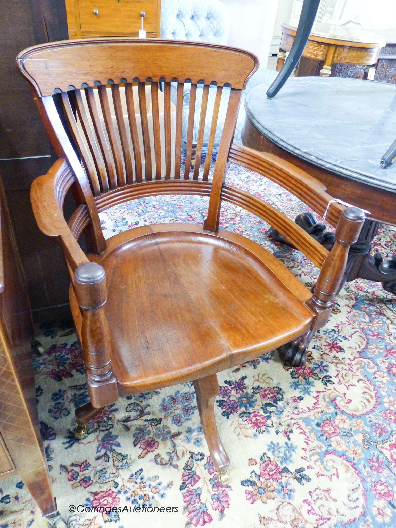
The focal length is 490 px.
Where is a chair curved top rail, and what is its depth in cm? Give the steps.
Location: (130, 64)
Opposite edges: (18, 64), (257, 62)
Apparent size = sqrt((257 - 18)**2 + (64 - 62)**2) = 239 px
True size ~ 48.9 cm
Distance from the camera = focal length * true size / apparent size = 490 * 48.9 / 239 = 100.3 cm
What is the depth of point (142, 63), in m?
1.029
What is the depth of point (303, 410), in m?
1.300
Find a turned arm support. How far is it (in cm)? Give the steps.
Location: (95, 333)
Opposite edges: (87, 262), (103, 406)
Apparent size = sqrt((103 - 87)**2 + (406 - 262)**2) = 145 px
True size ~ 22.4 cm
Distance from the camera = focal length * true size / apparent size = 490 * 22.4 / 145 = 75.7 cm
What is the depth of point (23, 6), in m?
0.972
